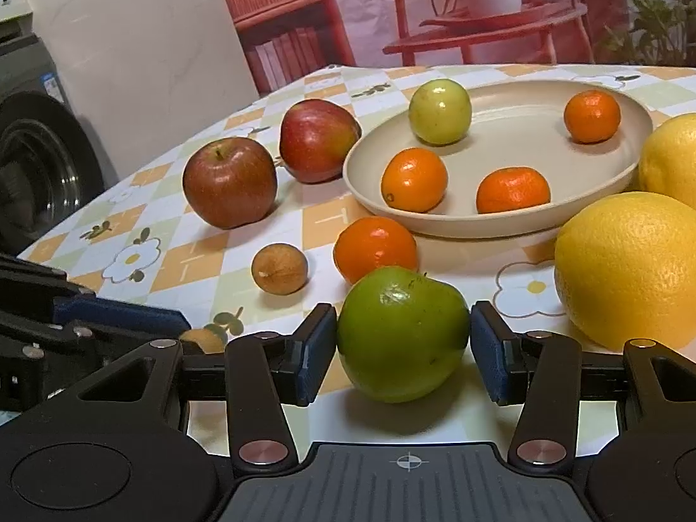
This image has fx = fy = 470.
Prompt: Of the left or right border of the picture, which does the beige plate at (x=518, y=128) sit nearer to?
Response: Right

Prompt: Which has less clearance from the photo's top edge, the orange at (x=412, y=185) or the green apple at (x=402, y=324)?
Response: The orange

Prompt: In image coordinates where x increases rightward, what sign, positive or negative, does the horizontal displacement from the green apple to the small brown fruit at (x=279, y=267) have?
Response: Negative

Prompt: A scan reads the image's pixels row by row starting from the bottom. Which does it reach first, the orange at (x=412, y=185) or the green apple?
Response: The green apple

Prompt: To grab the small brown fruit at (x=279, y=267) from the side while staying clear of the green apple, approach from its right or left side, camera's view?
Response: Left

Prompt: Hit the beige plate at (x=518, y=128) from its left side, as seen in the image: would it move toward the picture's middle?
Response: No

